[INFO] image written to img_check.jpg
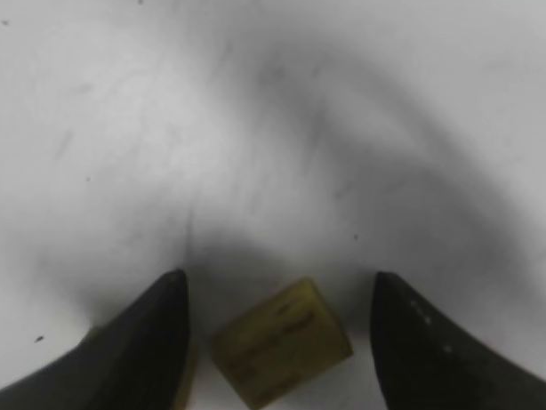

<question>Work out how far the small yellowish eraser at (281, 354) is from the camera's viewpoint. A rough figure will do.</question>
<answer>117 mm</answer>
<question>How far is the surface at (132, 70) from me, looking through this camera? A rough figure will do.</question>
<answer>106 mm</answer>
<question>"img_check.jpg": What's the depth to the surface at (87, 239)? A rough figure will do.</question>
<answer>117 mm</answer>
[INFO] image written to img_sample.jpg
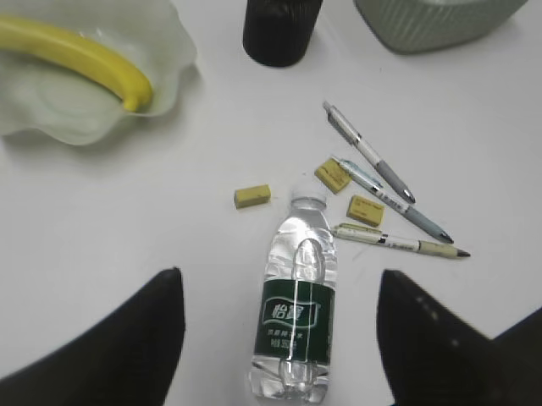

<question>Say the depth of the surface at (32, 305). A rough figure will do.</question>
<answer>331 mm</answer>
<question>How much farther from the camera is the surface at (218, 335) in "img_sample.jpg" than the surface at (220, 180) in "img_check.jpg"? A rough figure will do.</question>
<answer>230 mm</answer>
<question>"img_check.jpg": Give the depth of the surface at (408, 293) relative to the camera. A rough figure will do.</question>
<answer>104 mm</answer>
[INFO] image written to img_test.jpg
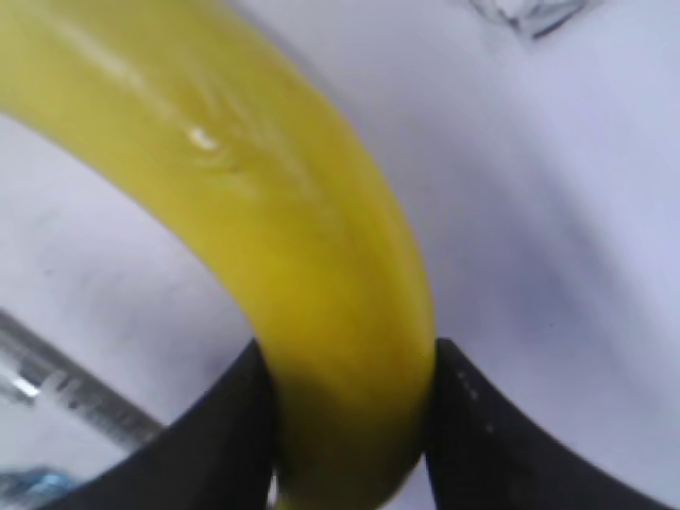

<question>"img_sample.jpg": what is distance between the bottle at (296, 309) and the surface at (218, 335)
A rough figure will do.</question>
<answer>79 mm</answer>
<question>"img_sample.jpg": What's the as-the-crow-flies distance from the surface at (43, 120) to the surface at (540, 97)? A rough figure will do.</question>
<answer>569 mm</answer>
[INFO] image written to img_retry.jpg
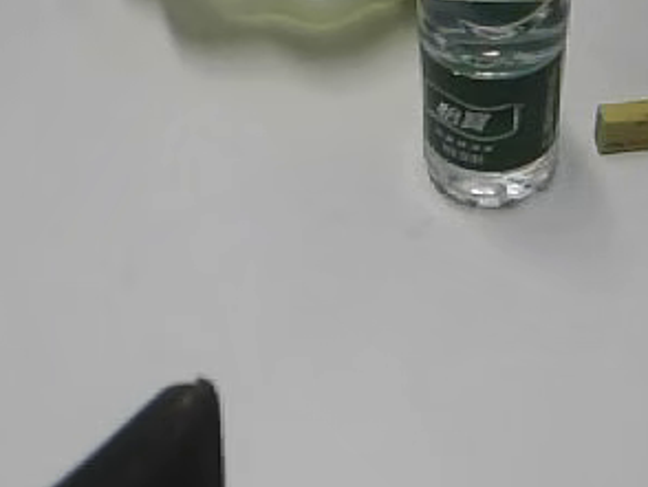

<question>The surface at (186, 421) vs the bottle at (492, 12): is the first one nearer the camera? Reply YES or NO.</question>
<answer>YES</answer>
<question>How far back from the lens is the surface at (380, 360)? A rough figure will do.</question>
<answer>418 mm</answer>
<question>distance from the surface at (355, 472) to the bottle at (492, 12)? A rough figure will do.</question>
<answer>171 mm</answer>
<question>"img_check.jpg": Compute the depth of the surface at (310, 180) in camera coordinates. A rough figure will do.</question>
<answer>115 mm</answer>
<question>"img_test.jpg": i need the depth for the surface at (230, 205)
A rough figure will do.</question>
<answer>80 mm</answer>
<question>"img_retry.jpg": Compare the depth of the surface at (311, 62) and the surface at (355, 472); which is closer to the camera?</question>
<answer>the surface at (355, 472)</answer>
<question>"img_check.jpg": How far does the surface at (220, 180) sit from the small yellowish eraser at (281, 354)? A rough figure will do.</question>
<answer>49 mm</answer>
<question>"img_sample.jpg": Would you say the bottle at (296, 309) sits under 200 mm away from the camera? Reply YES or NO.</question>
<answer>NO</answer>
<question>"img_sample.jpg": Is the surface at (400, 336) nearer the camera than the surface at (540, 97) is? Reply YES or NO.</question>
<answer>YES</answer>
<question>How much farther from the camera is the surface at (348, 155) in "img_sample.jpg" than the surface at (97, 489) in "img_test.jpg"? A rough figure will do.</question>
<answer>378 mm</answer>
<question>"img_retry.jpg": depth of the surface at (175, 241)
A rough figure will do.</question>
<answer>465 mm</answer>
